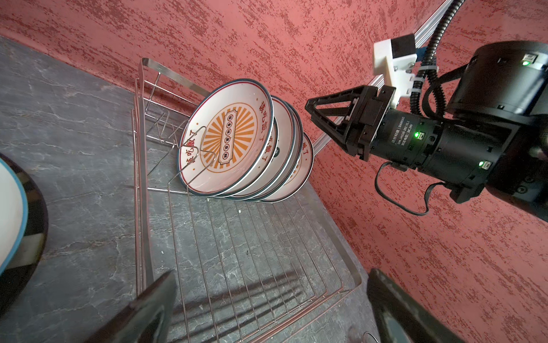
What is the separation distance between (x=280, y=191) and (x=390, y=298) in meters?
0.325

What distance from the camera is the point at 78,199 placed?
0.225 metres

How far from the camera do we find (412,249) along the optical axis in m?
0.616

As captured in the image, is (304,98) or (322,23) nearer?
(322,23)

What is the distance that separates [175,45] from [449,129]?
501 millimetres

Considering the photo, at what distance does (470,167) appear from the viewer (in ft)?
0.627

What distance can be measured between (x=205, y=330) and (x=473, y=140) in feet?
1.135

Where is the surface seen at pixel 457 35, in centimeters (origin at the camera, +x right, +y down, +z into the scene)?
(62.2, -42.1, 64.2)

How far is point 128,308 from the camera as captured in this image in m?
0.070

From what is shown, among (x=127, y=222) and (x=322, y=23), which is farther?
(x=322, y=23)

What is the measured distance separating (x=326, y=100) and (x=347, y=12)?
0.431m

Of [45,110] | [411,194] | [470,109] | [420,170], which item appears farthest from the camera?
[411,194]

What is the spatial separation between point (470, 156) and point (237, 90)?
327 mm

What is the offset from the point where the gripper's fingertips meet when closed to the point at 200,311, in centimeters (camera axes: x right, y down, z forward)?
(-8.6, 11.0, 14.0)

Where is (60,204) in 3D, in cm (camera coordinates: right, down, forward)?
(-23.1, 3.5, 21.0)

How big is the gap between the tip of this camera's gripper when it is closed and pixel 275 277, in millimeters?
286

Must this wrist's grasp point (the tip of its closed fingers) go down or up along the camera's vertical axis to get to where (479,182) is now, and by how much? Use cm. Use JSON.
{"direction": "up", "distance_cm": 4.0}

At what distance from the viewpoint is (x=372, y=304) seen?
9.1 cm

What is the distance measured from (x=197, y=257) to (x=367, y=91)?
30.2 cm

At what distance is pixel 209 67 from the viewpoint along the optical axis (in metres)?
0.477

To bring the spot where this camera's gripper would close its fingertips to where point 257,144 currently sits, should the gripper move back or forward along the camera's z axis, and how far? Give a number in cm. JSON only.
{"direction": "forward", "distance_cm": 19.2}

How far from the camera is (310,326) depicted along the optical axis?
1.078ft

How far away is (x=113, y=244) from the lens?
21.9 cm

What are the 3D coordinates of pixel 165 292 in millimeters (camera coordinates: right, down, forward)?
(-47, 50, 85)

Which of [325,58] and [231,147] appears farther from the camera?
[325,58]

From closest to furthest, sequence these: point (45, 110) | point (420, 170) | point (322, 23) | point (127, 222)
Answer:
point (420, 170)
point (127, 222)
point (45, 110)
point (322, 23)

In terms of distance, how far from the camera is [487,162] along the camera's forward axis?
0.185 meters
